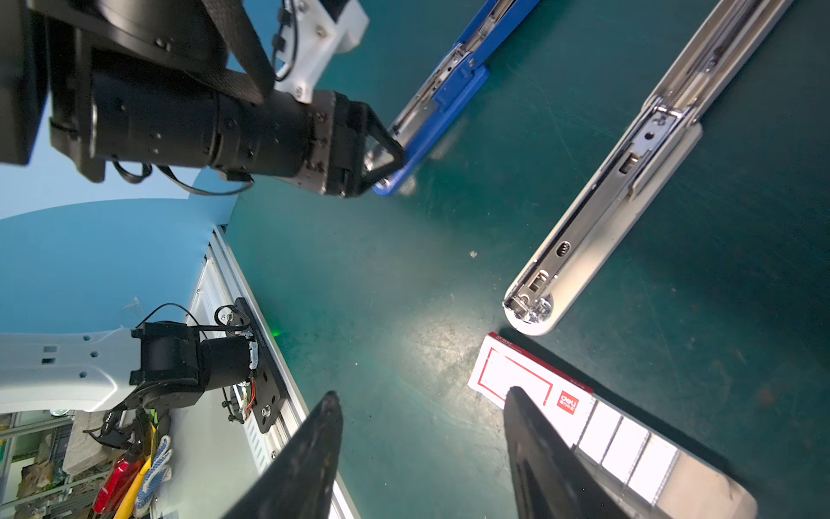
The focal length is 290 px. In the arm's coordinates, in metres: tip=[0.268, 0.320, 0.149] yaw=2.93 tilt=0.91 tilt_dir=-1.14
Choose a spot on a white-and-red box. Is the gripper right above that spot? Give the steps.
White-and-red box: pixel (505, 368)
Spot straight below the gripper: (530, 353)
Offset right in the image ≈ -0.015 m
Offset up in the image ≈ -0.009 m
Image right, in the arm's axes = (cos(yaw), sin(yaw)) = (cos(2.93), sin(2.93)) = (-0.978, 0.210)
Image up, in the arm's axes = (-sin(yaw), cos(yaw)) = (-0.210, -0.978)
Move = offset right × image right + offset up × image up = -0.015 × (-0.978, 0.210) + (-0.009) × (-0.210, -0.978) = (0.017, 0.006) m
New position = tip + move = (0.268, 0.320) + (0.017, 0.006) = (0.285, 0.326) m
Distance to move = √(0.017² + 0.006²) = 0.018 m
Lined up (within 0.02 m)? 0.018 < 0.02, so yes
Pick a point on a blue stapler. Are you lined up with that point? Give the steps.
Blue stapler: pixel (456, 80)
Spot straight below the gripper: (530, 353)
Offset right in the image ≈ -0.034 m
Offset up in the image ≈ 0.197 m
Image right, in the arm's axes = (cos(yaw), sin(yaw)) = (cos(2.93), sin(2.93)) = (-0.978, 0.210)
Image up, in the arm's axes = (-sin(yaw), cos(yaw)) = (-0.210, -0.978)
Move = offset right × image right + offset up × image up = -0.034 × (-0.978, 0.210) + 0.197 × (-0.210, -0.978) = (-0.008, -0.200) m
New position = tip + move = (0.268, 0.320) + (-0.008, -0.200) = (0.260, 0.120) m
Distance to move = √((-0.008)² + (-0.200)²) = 0.200 m
Lined up (within 0.02 m)? 0.200 ≥ 0.02, so no
